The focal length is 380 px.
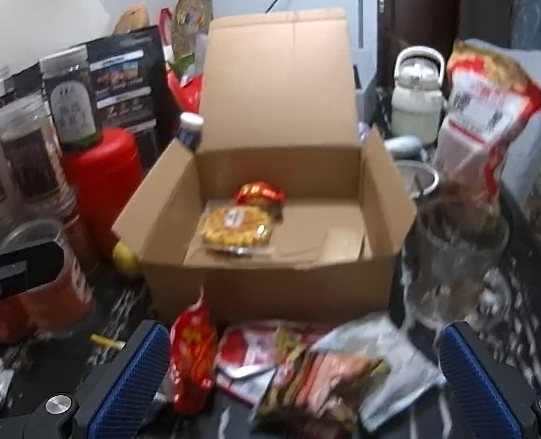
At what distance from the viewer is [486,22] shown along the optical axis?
2.681 m

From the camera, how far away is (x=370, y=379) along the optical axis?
257mm

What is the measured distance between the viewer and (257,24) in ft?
1.861

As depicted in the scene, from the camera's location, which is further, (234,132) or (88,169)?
(234,132)

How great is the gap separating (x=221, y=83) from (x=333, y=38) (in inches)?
7.43

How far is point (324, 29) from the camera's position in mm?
549

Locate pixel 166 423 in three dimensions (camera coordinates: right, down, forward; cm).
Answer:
(-9.3, 17.4, 28.6)

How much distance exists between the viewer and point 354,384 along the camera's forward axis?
25.4 cm

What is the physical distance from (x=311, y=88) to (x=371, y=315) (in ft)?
1.118

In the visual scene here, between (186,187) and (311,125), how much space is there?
189 mm

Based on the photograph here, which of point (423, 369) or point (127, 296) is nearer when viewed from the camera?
point (423, 369)

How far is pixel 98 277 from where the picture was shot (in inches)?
17.85

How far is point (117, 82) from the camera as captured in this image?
477mm

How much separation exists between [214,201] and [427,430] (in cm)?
41.8

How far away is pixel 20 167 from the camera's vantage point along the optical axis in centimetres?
33.9

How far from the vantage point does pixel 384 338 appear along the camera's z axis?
0.291 meters

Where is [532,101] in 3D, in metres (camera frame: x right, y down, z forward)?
(0.292, -0.134, 0.340)

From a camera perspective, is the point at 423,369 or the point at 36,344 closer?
the point at 423,369

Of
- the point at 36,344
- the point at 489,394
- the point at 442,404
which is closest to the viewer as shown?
the point at 489,394

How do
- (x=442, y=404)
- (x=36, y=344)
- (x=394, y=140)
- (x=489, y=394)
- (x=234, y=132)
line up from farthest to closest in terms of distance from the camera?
(x=394, y=140), (x=234, y=132), (x=36, y=344), (x=442, y=404), (x=489, y=394)

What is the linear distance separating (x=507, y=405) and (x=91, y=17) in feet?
2.582

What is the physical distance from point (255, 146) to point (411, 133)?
0.340m

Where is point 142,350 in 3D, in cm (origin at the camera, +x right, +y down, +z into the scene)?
(-3.6, 3.6, 9.8)
